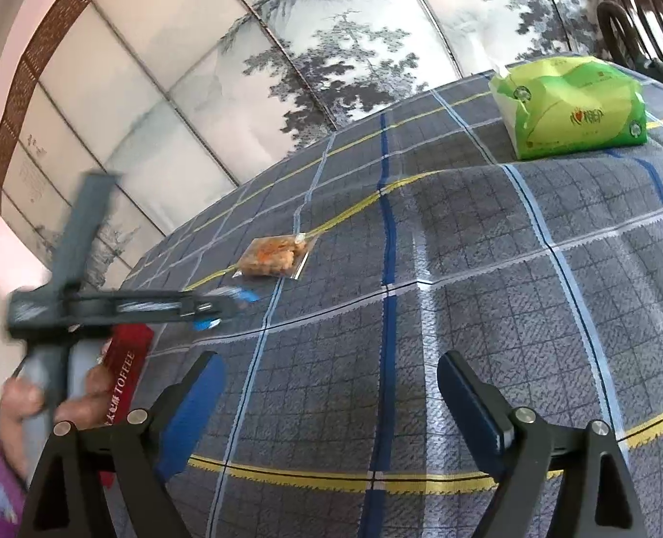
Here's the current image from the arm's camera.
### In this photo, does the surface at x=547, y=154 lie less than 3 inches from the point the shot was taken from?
No.

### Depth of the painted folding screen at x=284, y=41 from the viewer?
About 29.2 inches.

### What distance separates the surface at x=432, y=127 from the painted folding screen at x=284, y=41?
About 29.2 inches.

